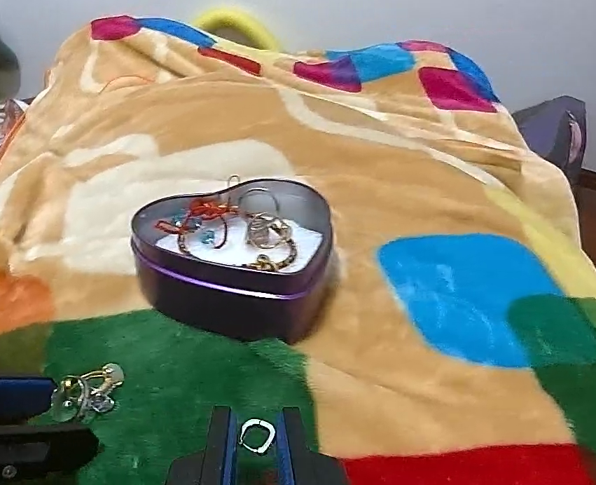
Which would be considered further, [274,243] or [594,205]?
[594,205]

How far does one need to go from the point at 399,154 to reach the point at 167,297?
8.75 inches

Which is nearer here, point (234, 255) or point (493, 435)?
point (493, 435)

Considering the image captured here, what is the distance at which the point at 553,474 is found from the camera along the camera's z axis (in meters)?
0.12

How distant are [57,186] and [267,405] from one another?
248 mm

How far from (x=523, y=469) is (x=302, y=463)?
9.3 cm

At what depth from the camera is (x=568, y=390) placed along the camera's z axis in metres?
0.16

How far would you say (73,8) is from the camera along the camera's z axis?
1293 millimetres

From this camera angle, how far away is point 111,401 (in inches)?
6.01

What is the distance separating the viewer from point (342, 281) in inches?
8.62

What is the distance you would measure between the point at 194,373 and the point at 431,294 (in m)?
0.12

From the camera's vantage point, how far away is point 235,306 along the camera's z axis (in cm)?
17.4

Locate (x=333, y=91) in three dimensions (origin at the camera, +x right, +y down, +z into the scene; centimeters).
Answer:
(6.1, -24.4, 67.0)

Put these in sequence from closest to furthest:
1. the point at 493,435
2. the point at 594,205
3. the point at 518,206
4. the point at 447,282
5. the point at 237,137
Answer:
the point at 493,435 < the point at 447,282 < the point at 518,206 < the point at 237,137 < the point at 594,205

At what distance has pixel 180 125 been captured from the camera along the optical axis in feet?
1.13

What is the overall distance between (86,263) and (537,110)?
4.725 feet

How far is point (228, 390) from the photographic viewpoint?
0.525 ft

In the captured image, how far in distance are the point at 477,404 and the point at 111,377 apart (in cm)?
14.8

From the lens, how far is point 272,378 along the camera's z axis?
16.3 centimetres

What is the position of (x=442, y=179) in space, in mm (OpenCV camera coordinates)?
(106, -48, 306)

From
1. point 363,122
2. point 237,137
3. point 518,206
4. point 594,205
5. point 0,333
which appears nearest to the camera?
point 0,333

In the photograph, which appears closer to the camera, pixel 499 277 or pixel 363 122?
pixel 499 277

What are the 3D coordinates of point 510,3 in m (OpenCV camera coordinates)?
(0.714, -0.815, 1.150)
